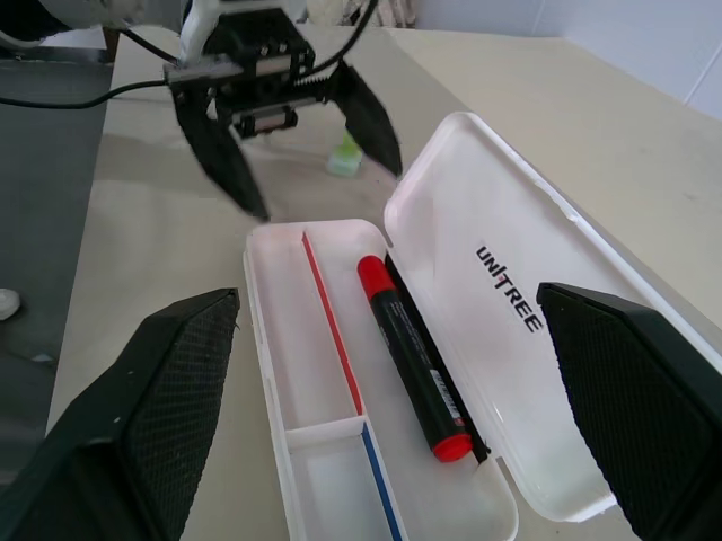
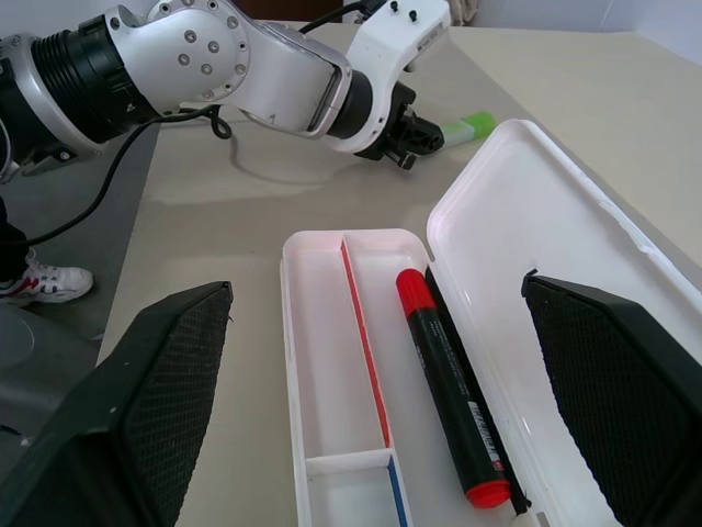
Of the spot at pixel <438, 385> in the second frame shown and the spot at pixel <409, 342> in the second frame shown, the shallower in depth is the spot at pixel <438, 385> in the second frame shown.
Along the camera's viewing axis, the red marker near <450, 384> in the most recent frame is 19.8 cm out.
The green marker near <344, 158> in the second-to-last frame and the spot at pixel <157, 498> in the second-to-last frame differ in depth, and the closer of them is the spot at pixel <157, 498> in the second-to-last frame.
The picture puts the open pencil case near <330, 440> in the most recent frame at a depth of 19.4 cm.
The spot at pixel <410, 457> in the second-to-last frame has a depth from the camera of 20.0 cm.
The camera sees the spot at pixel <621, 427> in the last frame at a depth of 6.8 cm.
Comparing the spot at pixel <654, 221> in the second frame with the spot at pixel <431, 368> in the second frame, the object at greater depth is the spot at pixel <654, 221> in the second frame.
